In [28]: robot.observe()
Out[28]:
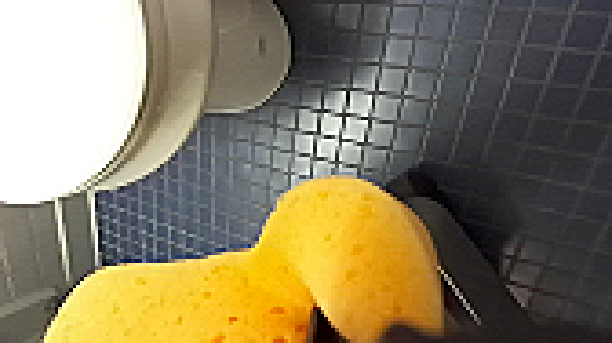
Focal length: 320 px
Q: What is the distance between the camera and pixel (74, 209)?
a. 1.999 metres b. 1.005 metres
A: b
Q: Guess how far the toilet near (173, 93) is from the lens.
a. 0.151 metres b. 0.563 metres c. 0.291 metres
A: c
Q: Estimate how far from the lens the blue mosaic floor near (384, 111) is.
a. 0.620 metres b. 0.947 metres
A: a
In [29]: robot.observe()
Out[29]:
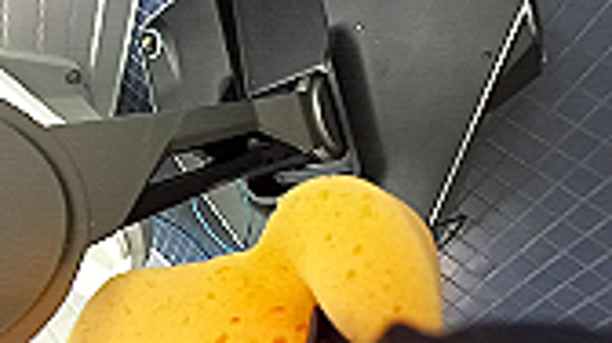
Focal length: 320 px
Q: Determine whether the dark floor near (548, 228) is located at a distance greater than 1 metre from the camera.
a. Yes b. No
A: b
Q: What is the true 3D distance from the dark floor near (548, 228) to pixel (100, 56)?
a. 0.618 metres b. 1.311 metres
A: b
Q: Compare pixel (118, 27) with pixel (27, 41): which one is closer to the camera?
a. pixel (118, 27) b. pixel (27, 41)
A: b
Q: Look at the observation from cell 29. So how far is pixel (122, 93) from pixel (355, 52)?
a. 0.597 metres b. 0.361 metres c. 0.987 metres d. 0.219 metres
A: c
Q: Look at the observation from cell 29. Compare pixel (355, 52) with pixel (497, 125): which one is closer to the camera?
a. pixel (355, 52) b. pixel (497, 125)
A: a
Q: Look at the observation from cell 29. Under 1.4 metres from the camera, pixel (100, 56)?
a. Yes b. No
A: a
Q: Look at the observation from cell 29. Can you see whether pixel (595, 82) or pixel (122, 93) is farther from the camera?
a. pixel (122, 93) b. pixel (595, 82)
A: a
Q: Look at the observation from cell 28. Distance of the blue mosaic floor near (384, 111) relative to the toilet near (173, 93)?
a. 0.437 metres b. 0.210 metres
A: a
